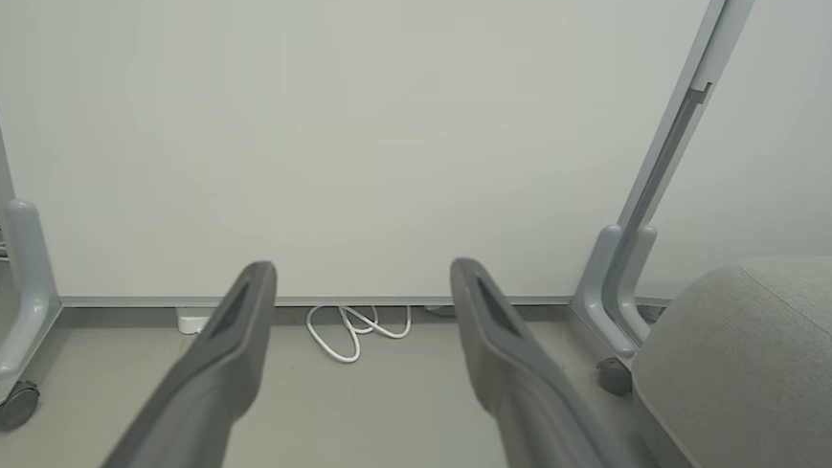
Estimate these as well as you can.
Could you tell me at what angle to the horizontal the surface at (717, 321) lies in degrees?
about 74 deg
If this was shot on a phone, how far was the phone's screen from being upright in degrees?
about 28 deg
